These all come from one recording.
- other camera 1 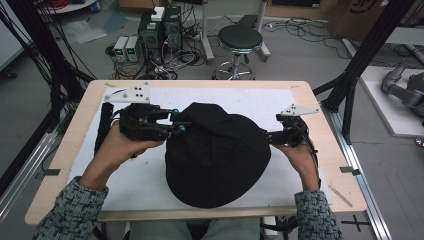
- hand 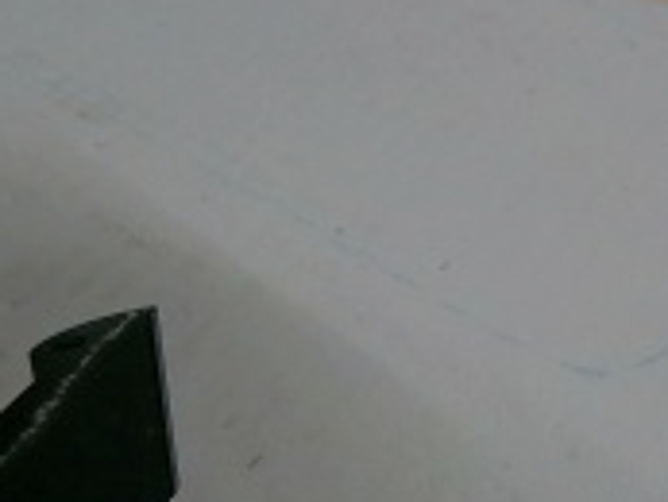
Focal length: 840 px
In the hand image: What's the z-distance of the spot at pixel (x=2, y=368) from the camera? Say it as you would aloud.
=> twenty-five centimetres
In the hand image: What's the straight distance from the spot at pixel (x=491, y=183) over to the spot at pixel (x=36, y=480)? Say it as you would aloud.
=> twenty-five centimetres
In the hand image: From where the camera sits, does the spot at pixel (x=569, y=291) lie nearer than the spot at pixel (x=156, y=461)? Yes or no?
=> no
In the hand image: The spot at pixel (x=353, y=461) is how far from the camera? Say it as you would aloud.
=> twenty-three centimetres
